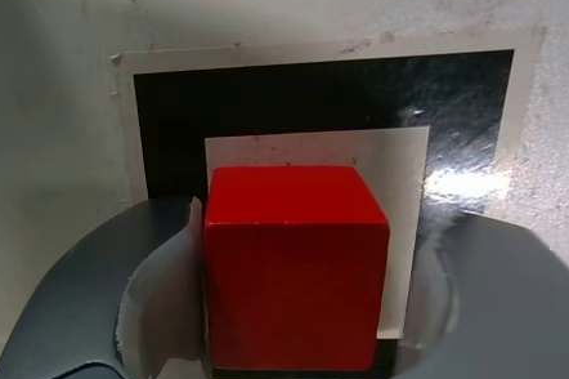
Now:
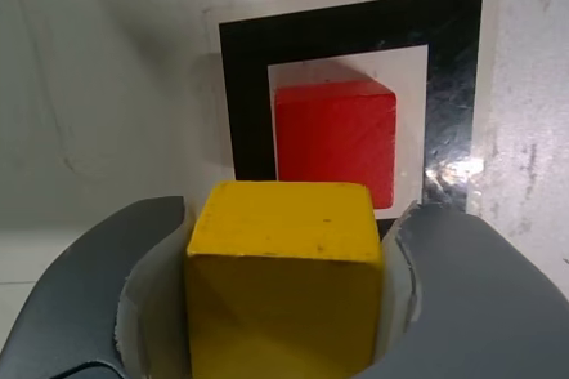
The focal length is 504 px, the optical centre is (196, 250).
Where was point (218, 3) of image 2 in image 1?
[133, 47]
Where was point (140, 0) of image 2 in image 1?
[17, 33]
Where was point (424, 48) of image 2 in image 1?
[424, 130]
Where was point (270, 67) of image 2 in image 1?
[209, 141]
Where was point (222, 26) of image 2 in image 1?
[138, 79]
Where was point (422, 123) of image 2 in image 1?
[414, 226]
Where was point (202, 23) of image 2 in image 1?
[110, 76]
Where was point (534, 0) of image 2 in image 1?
out of view
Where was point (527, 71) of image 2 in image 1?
[558, 169]
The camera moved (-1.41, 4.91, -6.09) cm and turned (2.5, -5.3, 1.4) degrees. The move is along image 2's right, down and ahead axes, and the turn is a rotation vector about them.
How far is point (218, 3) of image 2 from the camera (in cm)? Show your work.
Match in image 1: (133, 47)
Lens distortion: small
Without the rotation = (133, 47) rotated by (-2.5, 5.3, -1.4) degrees = (176, 75)
Disparity in y = 75 - 3 = 72 px
Pixels from centre = 75 - 250 = -175 px
Depth = (focal length * move down - pixels from centre * move ahead) / disparity = (504 * 4.91 - (-175) * (-6.09)) / 72 = (2474.64 - 1065.75) / 72 = 1408.89 / 72 = 19.6 cm
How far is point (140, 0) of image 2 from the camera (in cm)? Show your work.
Match in image 1: (17, 33)
Lens distortion: small
Without the rotation = (17, 33) rotated by (-2.5, 5.3, -1.4) degrees = (66, 68)
Disparity in x = 66 - 140 = -74 px
Pixels from centre = 66 - 196 = -130 px
Depth = (focal length * move right - pixels from centre * move ahead) / disparity = (504 * (-1.41) - (-130) * (-6.09)) / (-74) = (-710.64 - 791.7) / (-74) = -1502.34 / (-74) = 20.3 cm
